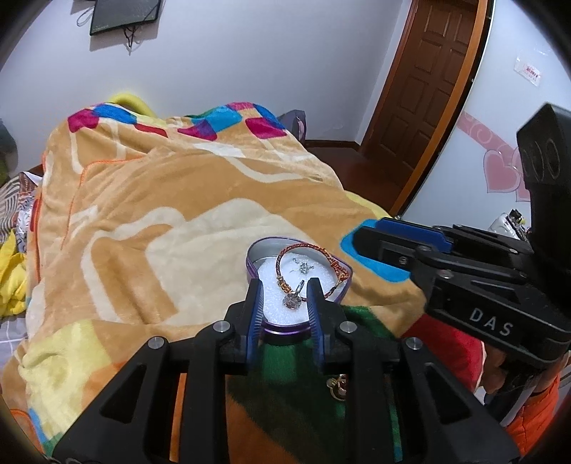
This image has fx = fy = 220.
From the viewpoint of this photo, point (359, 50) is 129.0 cm away.
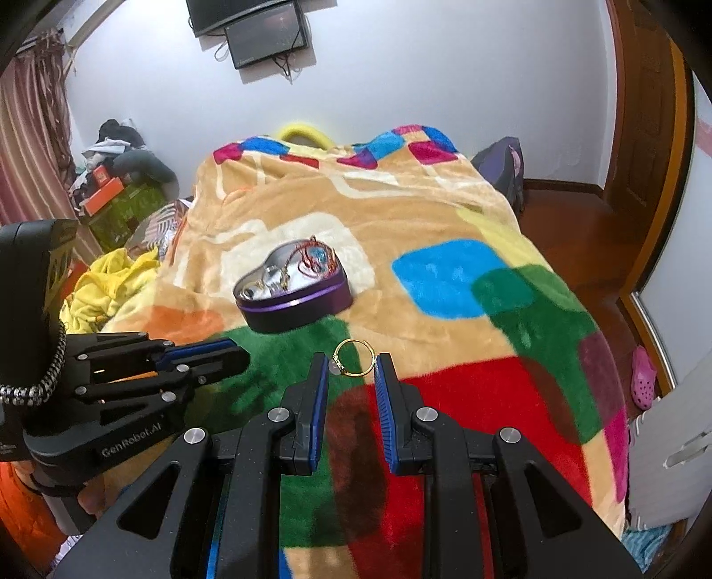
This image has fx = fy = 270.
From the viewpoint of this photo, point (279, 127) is 129.7 cm away.
